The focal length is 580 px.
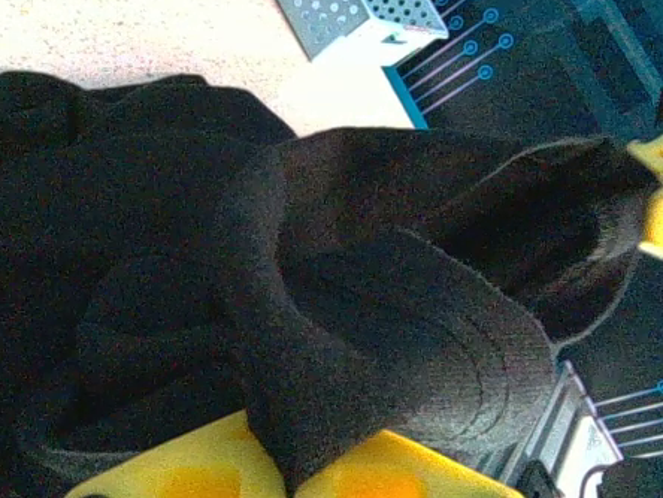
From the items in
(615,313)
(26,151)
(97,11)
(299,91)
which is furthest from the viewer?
(615,313)

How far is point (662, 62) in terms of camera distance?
633mm

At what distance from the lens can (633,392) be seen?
722 millimetres

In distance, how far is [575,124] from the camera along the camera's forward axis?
68.9 centimetres

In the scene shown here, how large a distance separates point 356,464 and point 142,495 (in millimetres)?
26

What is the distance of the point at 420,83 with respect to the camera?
77.0 centimetres

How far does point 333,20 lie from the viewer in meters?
0.559

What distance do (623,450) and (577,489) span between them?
6.07 inches

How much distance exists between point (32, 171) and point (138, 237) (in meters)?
0.053

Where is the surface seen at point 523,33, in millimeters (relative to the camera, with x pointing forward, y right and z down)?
(695, 226, -255)

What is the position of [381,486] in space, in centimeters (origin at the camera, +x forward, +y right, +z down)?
(7.3, 0.6, 2.9)

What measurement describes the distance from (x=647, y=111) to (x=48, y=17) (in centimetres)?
60.3

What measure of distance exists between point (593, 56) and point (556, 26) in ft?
0.178

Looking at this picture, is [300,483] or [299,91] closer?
[300,483]

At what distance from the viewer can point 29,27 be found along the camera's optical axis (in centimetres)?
33.5

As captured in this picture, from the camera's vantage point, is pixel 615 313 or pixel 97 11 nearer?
pixel 97 11

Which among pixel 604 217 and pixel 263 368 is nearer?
pixel 263 368

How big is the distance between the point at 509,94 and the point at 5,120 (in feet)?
1.981

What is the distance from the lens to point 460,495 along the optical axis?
67 mm

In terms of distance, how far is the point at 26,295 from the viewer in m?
0.209

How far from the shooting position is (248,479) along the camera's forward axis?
2.73 inches

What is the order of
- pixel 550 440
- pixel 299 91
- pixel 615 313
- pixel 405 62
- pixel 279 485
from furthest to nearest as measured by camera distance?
pixel 405 62 → pixel 615 313 → pixel 550 440 → pixel 299 91 → pixel 279 485

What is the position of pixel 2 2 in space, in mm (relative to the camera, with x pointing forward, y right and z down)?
(327, -199, -149)
